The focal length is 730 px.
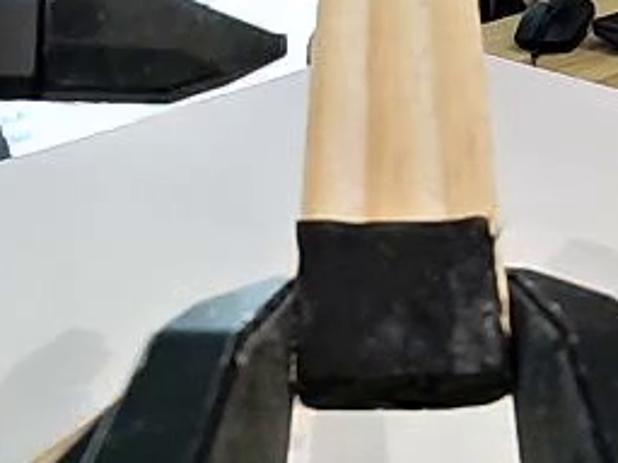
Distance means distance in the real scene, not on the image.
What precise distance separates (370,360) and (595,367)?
3.2 centimetres

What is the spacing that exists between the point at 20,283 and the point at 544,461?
362 mm

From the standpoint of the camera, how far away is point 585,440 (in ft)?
0.205

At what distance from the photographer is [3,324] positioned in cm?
36.5

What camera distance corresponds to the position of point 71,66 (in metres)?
0.169

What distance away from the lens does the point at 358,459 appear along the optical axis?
0.258m

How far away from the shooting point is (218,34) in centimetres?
17.1

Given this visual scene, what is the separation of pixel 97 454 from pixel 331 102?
2.61 inches

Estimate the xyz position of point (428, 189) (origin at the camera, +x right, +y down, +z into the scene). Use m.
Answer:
(0.017, -0.006, 0.104)

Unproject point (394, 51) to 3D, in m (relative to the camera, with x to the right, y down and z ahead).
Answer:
(0.014, -0.029, 0.118)

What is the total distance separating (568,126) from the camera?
47.5cm

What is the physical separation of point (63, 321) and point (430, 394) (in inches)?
11.76

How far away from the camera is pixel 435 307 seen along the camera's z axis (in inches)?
3.74

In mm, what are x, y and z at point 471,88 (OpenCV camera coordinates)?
(25, -22, 113)

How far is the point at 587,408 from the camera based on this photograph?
0.211ft

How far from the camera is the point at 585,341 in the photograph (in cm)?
7.3
